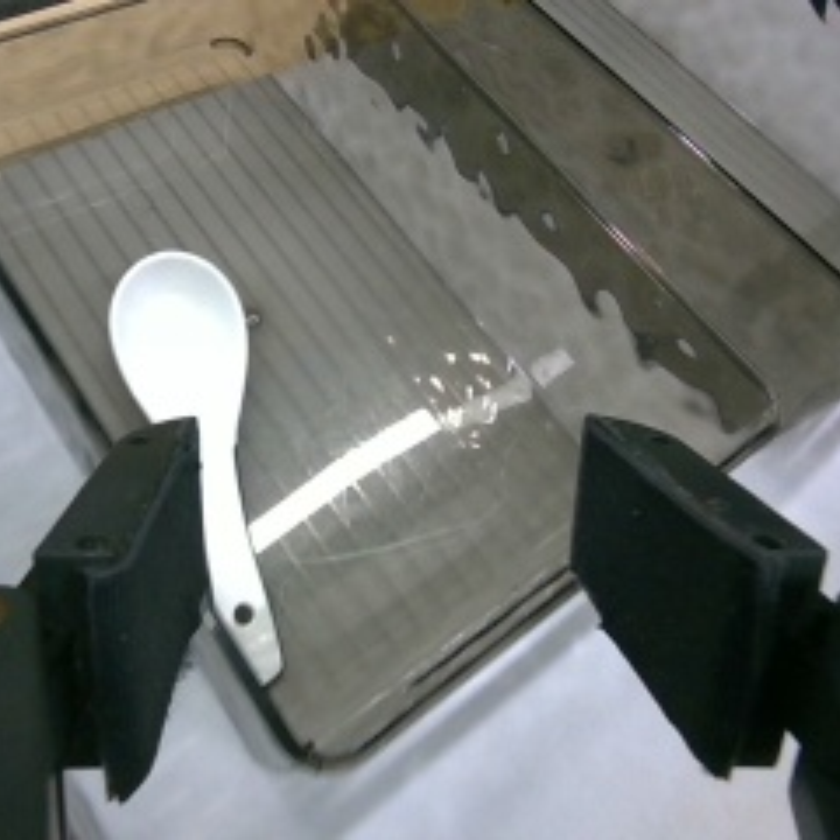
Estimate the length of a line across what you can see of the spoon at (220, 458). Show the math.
Physical size: about 11.9 cm
Endpoints: (153, 258), (275, 623)
Apparent size = sqrt((275 - 153)^2 + (623 - 258)^2) = 385 px
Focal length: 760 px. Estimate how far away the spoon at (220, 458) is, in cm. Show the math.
Distance = focal length * physical size / apparent size = 760 * 11.9 / 385 = 23.5 cm
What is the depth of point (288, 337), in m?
0.27
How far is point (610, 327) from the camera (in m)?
0.29
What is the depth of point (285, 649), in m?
0.22
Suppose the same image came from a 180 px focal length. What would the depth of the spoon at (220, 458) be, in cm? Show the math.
Distance = focal length * physical size / apparent size = 180 * 11.9 / 385 = 5.6 cm
